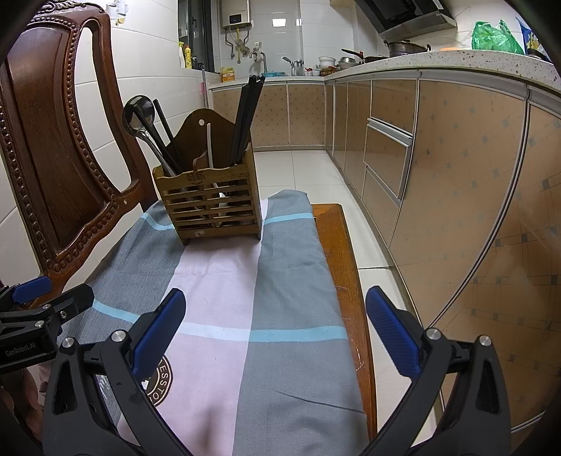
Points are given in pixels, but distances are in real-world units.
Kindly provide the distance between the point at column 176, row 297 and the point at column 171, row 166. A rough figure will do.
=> The point at column 171, row 166 lies at a distance from the point at column 176, row 297 of about 10 inches.
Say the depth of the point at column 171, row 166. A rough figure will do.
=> The depth at the point at column 171, row 166 is 12 inches.
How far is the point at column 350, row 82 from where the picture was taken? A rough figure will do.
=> The depth at the point at column 350, row 82 is 41 inches.
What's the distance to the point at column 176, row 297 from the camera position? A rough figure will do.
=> Along the camera's viewing axis, the point at column 176, row 297 is 4 inches out.
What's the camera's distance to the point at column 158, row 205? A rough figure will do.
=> The distance from the camera to the point at column 158, row 205 is 16 inches.
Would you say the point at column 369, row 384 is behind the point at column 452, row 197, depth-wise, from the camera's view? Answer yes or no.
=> no
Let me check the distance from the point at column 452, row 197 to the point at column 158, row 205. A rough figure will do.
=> distance from the point at column 452, row 197 to the point at column 158, row 205 is roughly 27 inches
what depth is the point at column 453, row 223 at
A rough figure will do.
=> The depth at the point at column 453, row 223 is 16 inches.
